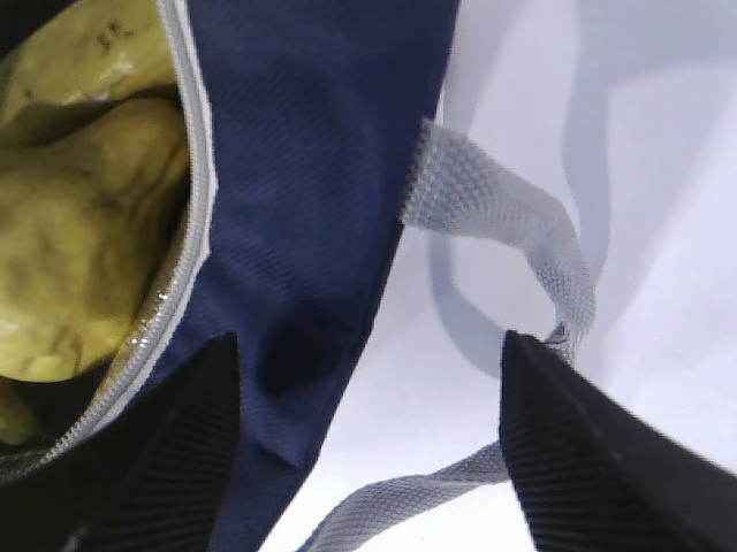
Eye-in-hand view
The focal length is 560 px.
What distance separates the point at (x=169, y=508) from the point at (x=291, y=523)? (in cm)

22.8

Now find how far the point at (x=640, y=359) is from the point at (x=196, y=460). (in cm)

19.8

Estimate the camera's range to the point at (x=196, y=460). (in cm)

9.4

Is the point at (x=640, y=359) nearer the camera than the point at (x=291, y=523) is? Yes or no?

Yes.

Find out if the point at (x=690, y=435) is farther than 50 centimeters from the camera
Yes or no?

No.

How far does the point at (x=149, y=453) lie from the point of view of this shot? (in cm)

7.7

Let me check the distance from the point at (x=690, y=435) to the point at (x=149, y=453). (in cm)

22.7

